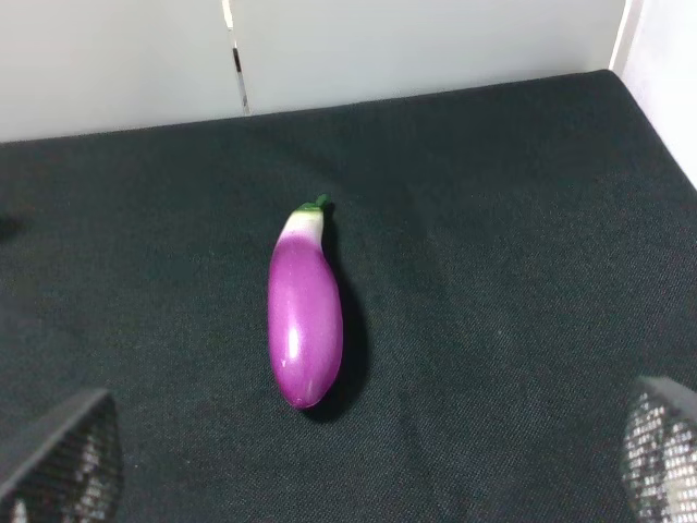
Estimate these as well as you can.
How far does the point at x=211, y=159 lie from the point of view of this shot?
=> Approximately 24.0 in.
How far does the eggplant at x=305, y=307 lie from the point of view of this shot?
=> Approximately 17.1 in.
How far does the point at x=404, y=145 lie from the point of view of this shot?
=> Approximately 24.3 in.
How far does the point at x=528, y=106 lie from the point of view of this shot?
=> Approximately 25.6 in.
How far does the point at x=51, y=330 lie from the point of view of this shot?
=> Approximately 18.9 in.
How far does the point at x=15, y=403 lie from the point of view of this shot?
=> Approximately 17.4 in.
